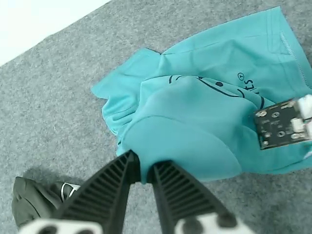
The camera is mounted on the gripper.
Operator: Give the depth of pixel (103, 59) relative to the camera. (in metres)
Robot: approximately 0.388 m
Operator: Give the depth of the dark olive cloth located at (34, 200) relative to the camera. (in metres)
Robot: approximately 0.309 m
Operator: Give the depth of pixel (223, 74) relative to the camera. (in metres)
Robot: approximately 0.282 m
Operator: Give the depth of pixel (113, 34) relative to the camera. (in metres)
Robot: approximately 0.396 m
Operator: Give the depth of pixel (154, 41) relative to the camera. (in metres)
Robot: approximately 0.371 m
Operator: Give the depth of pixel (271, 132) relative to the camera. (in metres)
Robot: approximately 0.192 m
